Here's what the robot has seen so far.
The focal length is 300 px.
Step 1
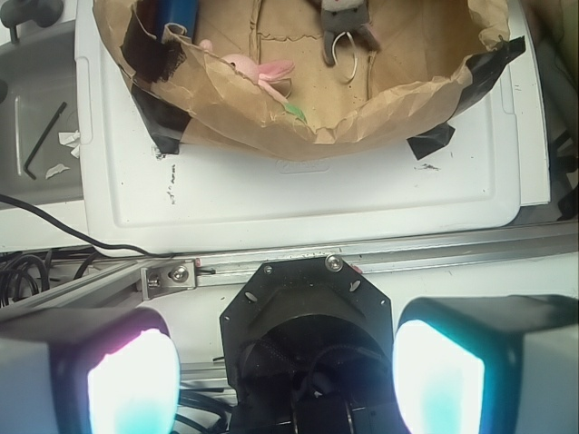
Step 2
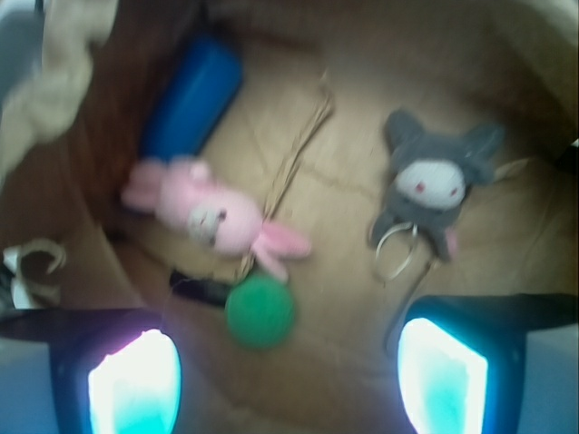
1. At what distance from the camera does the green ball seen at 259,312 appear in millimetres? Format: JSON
{"answer_mm": 164}
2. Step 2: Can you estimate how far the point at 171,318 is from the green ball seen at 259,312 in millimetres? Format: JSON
{"answer_mm": 59}
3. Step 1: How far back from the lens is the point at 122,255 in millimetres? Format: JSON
{"answer_mm": 321}
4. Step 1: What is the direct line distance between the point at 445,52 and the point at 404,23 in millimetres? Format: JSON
{"answer_mm": 46}
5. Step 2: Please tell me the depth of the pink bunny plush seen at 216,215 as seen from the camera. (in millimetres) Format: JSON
{"answer_mm": 147}
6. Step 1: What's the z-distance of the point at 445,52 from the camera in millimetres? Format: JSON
{"answer_mm": 246}
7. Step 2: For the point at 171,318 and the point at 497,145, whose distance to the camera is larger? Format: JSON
{"answer": "point at 171,318"}
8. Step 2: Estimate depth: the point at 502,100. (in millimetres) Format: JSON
{"answer_mm": 160}
